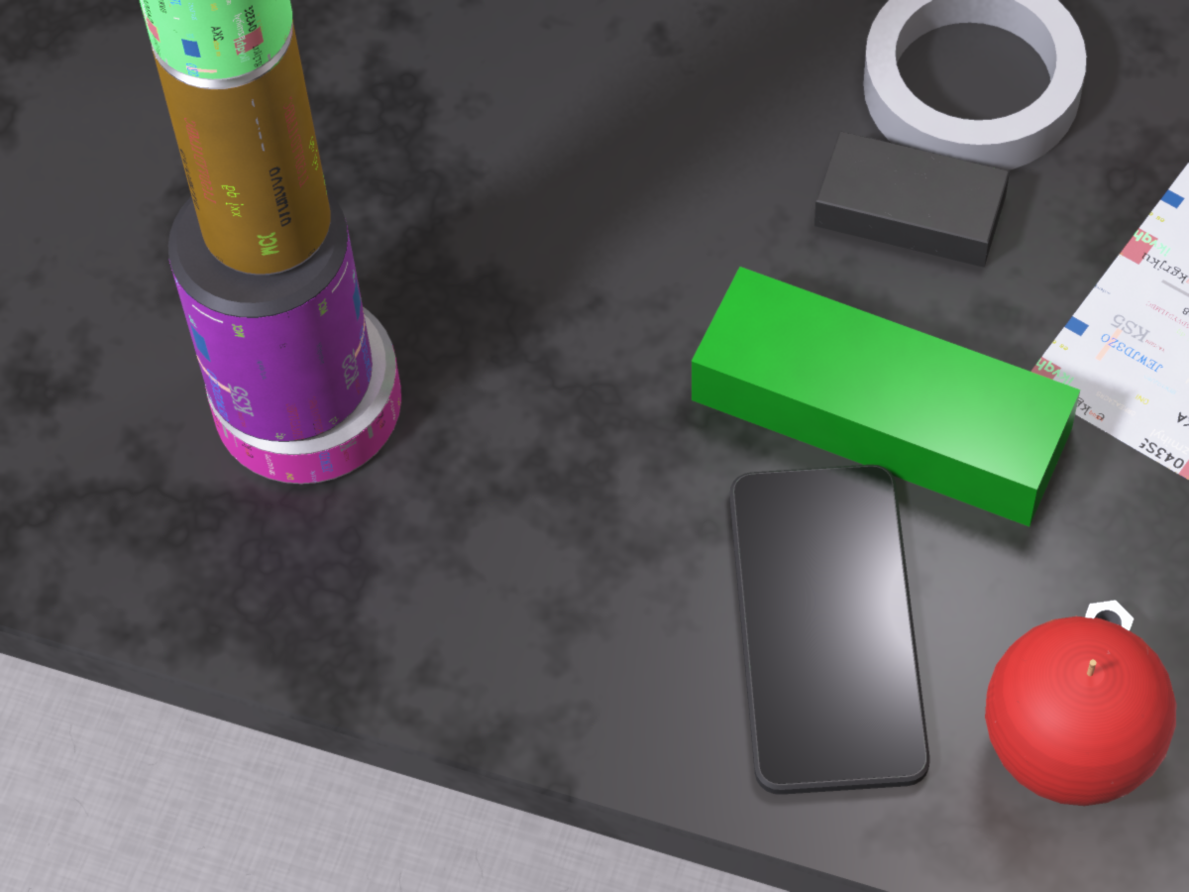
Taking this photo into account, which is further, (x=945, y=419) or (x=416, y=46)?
(x=416, y=46)

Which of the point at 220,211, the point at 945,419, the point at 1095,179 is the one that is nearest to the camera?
the point at 220,211

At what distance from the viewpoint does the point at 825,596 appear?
1260 millimetres

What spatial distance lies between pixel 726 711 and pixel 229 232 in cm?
29.4

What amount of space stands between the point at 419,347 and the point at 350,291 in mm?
125

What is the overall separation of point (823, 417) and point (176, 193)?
33.4cm

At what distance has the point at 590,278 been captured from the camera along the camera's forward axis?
135.4 cm

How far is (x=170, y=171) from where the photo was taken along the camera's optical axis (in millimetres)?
1392

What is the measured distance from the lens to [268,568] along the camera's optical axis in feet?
4.215

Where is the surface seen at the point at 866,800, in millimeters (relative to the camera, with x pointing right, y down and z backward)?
(114, 148, -1221)

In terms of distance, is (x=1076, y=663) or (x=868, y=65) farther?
(x=868, y=65)

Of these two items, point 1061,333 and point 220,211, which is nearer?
point 220,211

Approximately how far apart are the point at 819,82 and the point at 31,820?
791 mm

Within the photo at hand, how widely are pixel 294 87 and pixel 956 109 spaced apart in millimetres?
410

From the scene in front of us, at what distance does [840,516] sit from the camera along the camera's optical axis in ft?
4.194

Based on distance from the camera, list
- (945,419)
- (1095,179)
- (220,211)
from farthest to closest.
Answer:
(1095,179), (945,419), (220,211)

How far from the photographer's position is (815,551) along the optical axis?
127.0 cm

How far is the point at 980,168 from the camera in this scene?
4.433 feet

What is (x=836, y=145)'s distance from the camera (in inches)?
53.56

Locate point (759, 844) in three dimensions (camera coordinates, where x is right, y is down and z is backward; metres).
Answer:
(0.068, 0.165, -1.213)

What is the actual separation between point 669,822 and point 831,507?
161mm

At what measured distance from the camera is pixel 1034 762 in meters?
1.174

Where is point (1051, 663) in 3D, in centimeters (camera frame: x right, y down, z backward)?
(18.4, 8.7, -117.3)
